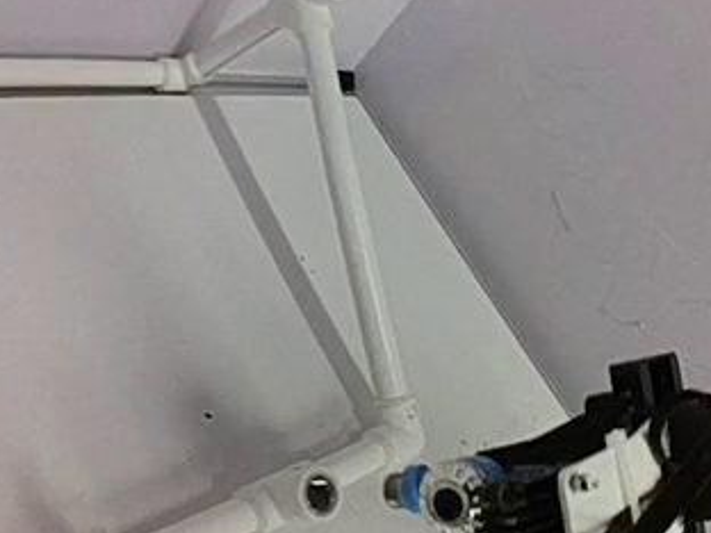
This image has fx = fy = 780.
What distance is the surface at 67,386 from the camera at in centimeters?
48.8 cm
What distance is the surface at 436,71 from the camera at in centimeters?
85.6 cm
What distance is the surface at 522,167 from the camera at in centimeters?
79.5 cm
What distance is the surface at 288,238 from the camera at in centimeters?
69.4 cm
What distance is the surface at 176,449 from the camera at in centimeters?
50.7 cm
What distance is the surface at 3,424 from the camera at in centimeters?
44.7 cm
